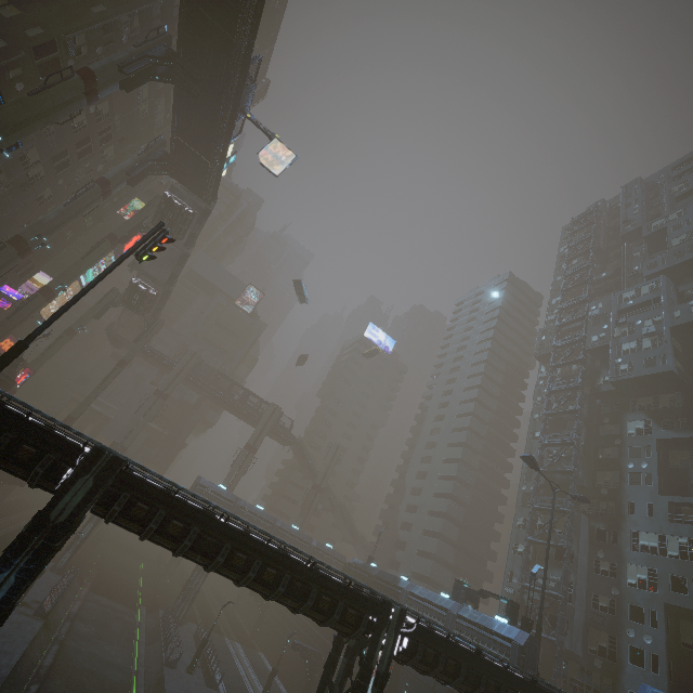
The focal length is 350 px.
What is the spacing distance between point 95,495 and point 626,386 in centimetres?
4987

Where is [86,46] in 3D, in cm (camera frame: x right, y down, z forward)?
(-2129, -2457, 2833)

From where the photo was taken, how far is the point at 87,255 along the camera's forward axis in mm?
37906

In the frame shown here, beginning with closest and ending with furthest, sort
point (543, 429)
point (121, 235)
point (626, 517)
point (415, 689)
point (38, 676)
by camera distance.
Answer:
point (38, 676) → point (415, 689) → point (626, 517) → point (121, 235) → point (543, 429)

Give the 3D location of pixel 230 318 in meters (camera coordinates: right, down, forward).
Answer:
(-25.76, -6.11, 76.69)

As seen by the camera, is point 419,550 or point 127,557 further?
point 127,557

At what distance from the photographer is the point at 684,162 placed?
5706 cm

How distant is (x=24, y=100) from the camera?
21000mm

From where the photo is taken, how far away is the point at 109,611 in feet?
121

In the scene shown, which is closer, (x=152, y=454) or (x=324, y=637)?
(x=324, y=637)

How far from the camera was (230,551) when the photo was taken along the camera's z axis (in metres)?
12.9

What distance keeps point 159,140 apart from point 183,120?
217 inches

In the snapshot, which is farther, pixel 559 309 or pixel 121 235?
pixel 559 309

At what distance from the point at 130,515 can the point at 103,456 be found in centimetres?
228

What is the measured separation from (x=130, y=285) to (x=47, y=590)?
113ft

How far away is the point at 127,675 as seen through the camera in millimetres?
27594

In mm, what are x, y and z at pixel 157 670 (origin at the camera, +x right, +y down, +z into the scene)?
(-15771, 27069, 28922)

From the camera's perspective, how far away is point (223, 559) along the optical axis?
12586mm

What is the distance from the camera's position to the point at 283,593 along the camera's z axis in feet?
44.4

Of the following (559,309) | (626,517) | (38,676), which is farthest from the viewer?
(559,309)

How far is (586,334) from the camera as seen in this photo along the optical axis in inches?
1921

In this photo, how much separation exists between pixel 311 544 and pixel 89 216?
168ft

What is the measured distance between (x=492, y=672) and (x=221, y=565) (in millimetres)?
14091
